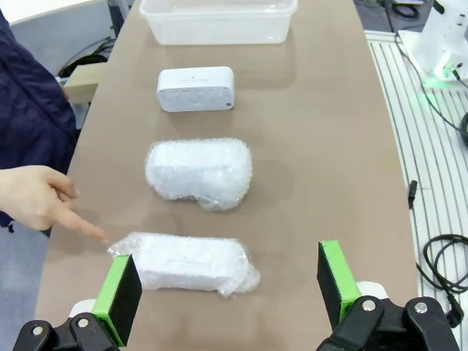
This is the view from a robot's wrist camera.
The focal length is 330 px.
From the image, the width of the bare white clock is estimated at 3 inches.
The longest measurement of the bare white clock is around 5 inches.
